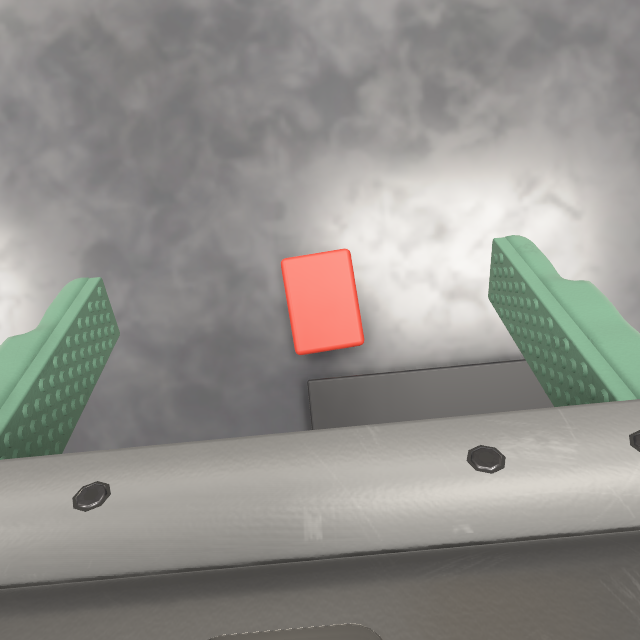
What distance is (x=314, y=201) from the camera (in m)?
0.44

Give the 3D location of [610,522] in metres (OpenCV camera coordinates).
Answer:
(0.032, 0.022, 0.062)

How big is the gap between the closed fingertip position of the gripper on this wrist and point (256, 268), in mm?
287

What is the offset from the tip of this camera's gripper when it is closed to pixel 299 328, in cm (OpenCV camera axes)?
(-1.0, 1.6, 27.5)

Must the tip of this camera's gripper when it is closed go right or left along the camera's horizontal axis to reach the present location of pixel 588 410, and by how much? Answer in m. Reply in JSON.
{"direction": "right", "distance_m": 0.043}

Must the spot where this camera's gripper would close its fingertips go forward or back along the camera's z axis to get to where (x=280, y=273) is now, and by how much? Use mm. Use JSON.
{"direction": "forward", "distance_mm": 281}

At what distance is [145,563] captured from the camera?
6.2 centimetres

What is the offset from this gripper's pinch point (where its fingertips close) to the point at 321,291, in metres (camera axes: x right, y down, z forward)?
(0.007, -0.013, 0.273)

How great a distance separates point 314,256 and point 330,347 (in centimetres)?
7.3

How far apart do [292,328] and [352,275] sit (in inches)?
2.48

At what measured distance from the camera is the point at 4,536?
6.7cm

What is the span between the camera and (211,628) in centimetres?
5.4

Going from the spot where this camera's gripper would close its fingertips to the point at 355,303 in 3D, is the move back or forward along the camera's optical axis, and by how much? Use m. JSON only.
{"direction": "forward", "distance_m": 0.274}

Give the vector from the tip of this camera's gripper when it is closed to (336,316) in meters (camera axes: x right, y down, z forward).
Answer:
(0.019, 0.007, 0.274)

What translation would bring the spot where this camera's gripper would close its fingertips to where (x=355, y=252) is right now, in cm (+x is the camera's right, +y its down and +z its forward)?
(3.4, -4.4, 28.0)

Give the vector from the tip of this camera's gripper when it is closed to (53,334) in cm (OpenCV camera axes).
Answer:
(-5.8, 1.3, -3.1)

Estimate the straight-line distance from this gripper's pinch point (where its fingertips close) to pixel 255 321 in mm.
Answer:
288

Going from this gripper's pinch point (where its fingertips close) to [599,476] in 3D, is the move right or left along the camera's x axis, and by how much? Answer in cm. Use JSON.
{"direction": "right", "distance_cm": 3.9}

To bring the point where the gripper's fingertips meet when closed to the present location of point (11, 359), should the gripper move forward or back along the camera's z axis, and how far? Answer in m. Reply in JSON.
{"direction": "back", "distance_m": 0.040}

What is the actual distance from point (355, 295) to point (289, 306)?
5.3 centimetres
